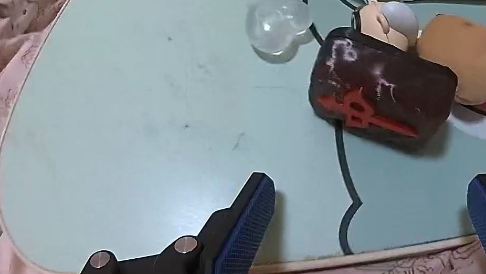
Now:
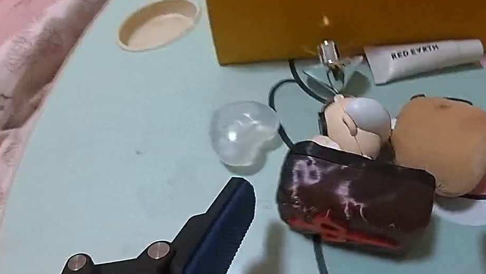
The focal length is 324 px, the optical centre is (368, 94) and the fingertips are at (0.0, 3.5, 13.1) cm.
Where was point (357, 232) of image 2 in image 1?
[382, 116]
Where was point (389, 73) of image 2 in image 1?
out of view
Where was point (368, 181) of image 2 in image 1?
[399, 67]
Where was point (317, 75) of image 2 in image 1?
out of view
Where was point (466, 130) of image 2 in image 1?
out of view
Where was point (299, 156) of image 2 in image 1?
[338, 38]
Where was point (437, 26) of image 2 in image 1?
out of view
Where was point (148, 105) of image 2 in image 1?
out of view
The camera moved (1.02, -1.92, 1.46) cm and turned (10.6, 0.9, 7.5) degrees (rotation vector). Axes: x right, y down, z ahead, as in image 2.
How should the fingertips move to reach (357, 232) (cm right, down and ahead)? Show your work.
Same point in image 1: (382, 116)
Lens distortion: too large to triangulate
Depth by eye ≈ 11.1 cm
Right of the camera ≈ -0.4 cm
Down from the camera ≈ 5.0 cm
From the fingertips = (right, down, depth) − fingertips = (-0.4, 5.0, 11.1) − (0.0, 3.5, 13.1) = (-0.4, 1.5, -2.0) cm
Between the fingers? yes
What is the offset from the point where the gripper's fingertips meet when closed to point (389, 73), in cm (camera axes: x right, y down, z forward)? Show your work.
Same point in image 1: out of view, so can't triangulate
Depth by eye ≈ 20.7 cm
Right of the camera = (x − centre x) × depth / focal length = (389 − 368) × 20.7 / 324 = 1.3 cm
Down from the camera = (y − centre y) × depth / focal length = (73 − 94) × 20.7 / 324 = -1.3 cm
From the fingertips = (right, down, depth) − fingertips = (1.3, -1.3, 20.7) − (0.0, 3.5, 13.1) = (1.3, -4.8, 7.6) cm
Between the fingers? no
